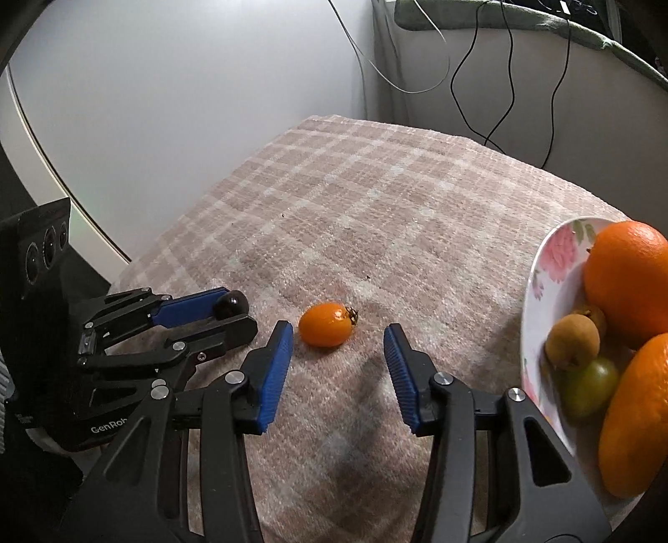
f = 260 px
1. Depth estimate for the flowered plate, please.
0.094 m
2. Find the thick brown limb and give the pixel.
Not visible
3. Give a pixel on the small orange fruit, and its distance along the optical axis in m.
<328, 325>, 0.128 m
